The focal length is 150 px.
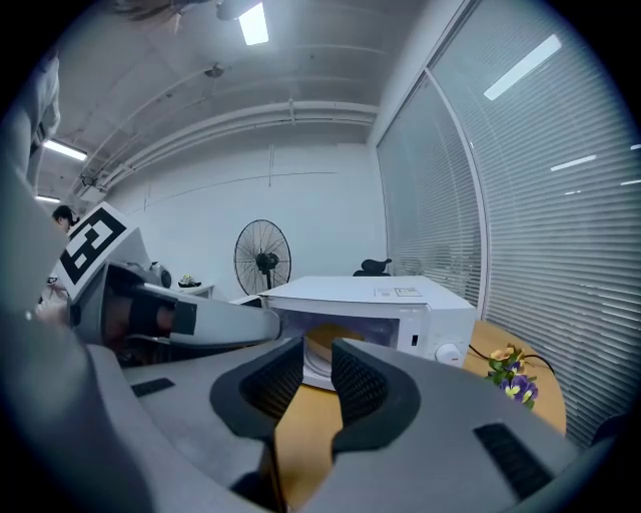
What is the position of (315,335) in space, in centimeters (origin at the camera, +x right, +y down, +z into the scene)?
(-1.5, 21.6, 41.5)

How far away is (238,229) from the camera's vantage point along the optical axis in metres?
1.718

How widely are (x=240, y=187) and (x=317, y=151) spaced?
3.609 ft

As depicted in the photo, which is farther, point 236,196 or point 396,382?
point 236,196

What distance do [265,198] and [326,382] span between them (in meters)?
1.891

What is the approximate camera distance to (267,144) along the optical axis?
168.5 cm

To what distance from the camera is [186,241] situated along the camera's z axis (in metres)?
1.695

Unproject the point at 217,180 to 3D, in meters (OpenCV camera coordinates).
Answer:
(-1.401, -1.088, 1.678)

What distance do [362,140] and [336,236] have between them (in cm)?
144.0

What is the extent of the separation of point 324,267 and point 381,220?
2.758 feet

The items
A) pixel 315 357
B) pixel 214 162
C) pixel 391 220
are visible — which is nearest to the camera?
pixel 315 357

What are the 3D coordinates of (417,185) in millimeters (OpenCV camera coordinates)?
(748, -587, 995)

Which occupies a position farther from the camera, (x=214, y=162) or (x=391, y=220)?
(x=214, y=162)

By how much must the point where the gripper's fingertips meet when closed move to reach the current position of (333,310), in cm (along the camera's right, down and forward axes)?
(2.9, 4.0, 17.3)

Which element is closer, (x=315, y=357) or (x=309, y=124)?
(x=315, y=357)

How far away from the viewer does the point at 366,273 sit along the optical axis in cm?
143.0

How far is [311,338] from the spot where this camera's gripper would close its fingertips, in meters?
0.340

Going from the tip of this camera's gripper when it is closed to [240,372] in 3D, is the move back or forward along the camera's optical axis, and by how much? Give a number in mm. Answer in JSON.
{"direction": "back", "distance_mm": 50}

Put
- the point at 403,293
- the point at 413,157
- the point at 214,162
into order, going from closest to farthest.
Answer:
the point at 403,293 < the point at 413,157 < the point at 214,162

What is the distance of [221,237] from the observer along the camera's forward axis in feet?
5.624

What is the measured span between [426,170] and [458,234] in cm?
53.0

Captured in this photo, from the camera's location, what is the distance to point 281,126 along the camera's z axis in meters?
1.613

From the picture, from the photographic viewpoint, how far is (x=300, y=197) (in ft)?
5.674

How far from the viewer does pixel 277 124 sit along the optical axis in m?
1.404

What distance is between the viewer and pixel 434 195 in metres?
0.837

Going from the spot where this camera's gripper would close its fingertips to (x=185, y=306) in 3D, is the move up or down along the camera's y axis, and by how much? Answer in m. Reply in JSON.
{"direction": "up", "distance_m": 0.027}

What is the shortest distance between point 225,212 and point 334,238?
4.643 ft
